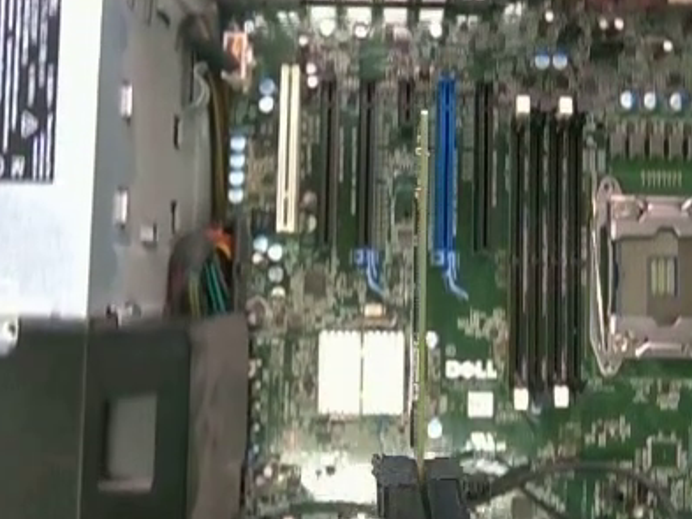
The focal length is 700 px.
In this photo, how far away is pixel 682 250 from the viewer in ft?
1.160

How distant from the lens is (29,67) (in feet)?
0.749

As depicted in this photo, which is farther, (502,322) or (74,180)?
(502,322)

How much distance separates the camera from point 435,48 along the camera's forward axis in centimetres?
36.5

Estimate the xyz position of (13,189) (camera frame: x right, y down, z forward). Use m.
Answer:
(-0.108, -0.023, 0.229)

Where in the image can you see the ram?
[421, 301]

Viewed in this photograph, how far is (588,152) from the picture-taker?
14.15 inches

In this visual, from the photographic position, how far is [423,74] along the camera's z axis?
1.192 feet

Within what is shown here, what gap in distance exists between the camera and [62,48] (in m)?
0.228

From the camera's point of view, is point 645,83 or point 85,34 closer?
point 85,34

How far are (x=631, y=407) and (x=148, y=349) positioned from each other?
25.0 centimetres

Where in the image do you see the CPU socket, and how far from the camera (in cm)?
(666, 282), 35.5 cm

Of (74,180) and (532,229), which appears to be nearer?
(74,180)

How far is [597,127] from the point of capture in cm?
35.9

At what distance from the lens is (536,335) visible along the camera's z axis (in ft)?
1.174

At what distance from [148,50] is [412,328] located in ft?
0.611

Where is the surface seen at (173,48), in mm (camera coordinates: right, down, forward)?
(-76, -93, 304)

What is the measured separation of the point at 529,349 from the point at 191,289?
17.4cm

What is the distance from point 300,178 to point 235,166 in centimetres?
3.4
